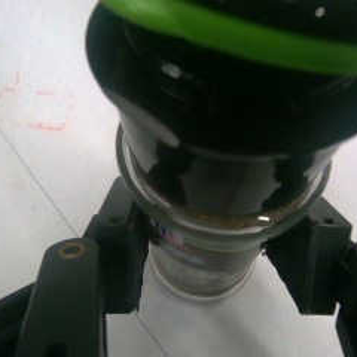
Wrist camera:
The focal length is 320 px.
- For my depth test, please say which of the table located at (37, 107) and the spot at (164, 293) is the farther object.
- the table located at (37, 107)
- What's the depth to the spot at (112, 110)?
- 168 mm
- Can you tell if the spot at (115, 118) is more than 400 mm away from the camera?
- nope
- Could you estimate how far the spot at (256, 326) is from the camera?
- 118 mm
- Determine whether the spot at (88, 209) or the spot at (54, 104) is closer to the camera.
- the spot at (88, 209)
- distance camera the spot at (19, 121)
- 165 mm
